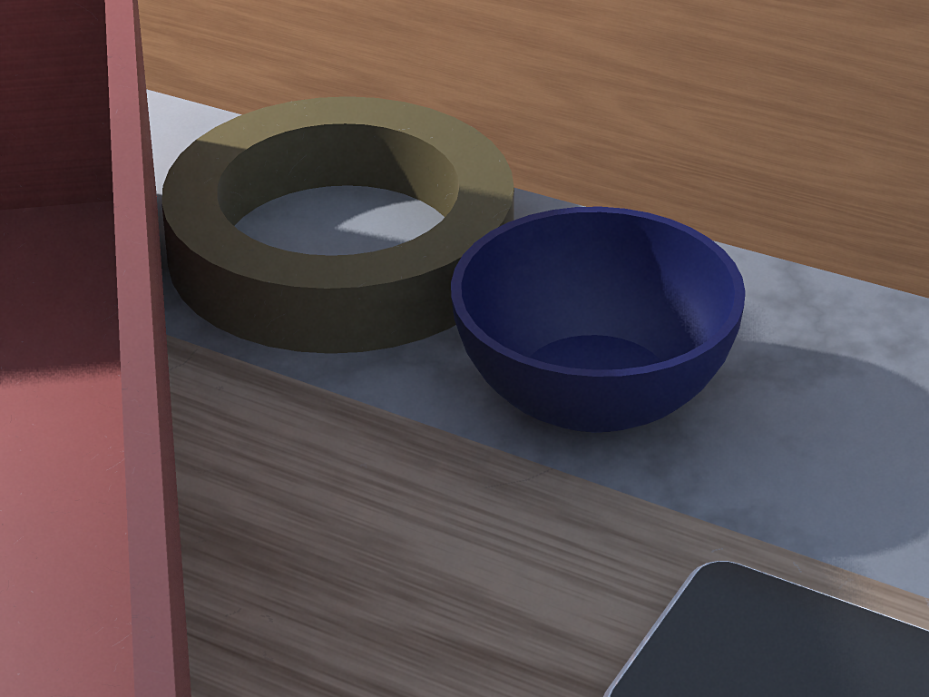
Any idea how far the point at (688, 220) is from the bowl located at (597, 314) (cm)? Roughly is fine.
about 31 centimeters
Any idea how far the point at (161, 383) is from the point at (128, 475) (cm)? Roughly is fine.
about 10 centimeters
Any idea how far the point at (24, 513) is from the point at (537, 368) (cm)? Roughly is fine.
about 15 centimeters
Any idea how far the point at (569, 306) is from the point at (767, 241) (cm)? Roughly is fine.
about 31 centimeters
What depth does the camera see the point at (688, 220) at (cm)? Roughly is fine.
about 104 centimeters
